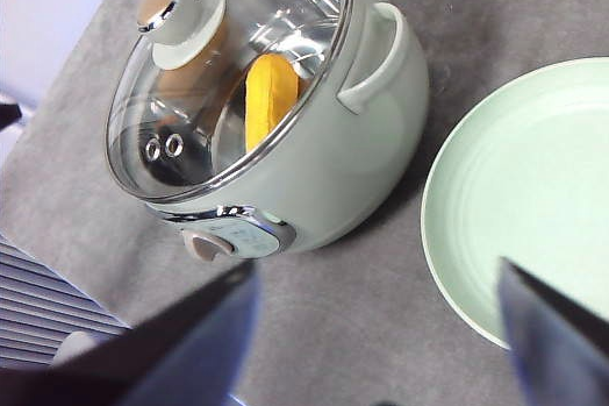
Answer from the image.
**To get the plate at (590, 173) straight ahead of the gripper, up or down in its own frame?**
down

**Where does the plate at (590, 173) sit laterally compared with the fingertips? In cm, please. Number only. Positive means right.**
13.9

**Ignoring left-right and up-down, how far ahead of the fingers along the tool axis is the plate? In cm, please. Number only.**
20.4

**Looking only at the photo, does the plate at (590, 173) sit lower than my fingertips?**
no

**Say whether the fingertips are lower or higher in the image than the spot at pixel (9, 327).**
higher

